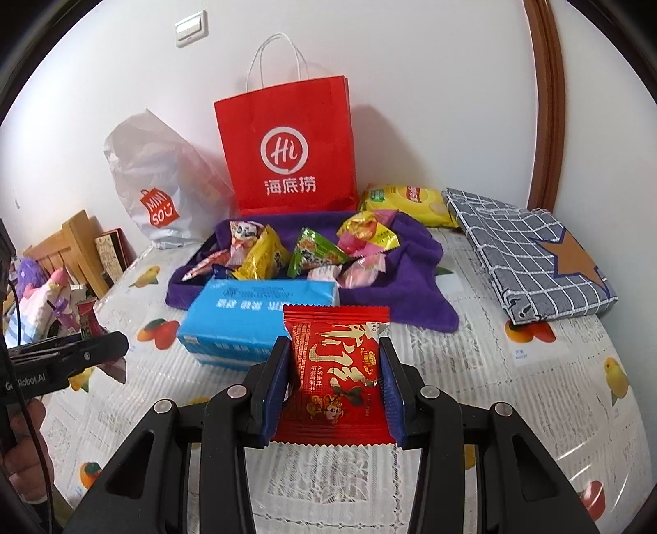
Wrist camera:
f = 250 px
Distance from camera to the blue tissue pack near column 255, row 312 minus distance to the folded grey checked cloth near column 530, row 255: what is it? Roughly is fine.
Roughly -0.10 meters.
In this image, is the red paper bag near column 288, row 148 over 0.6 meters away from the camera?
Nope.
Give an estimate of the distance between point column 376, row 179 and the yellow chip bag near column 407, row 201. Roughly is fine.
Close to 0.11 meters.
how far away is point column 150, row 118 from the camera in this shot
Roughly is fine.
About 0.31 meters from the camera.
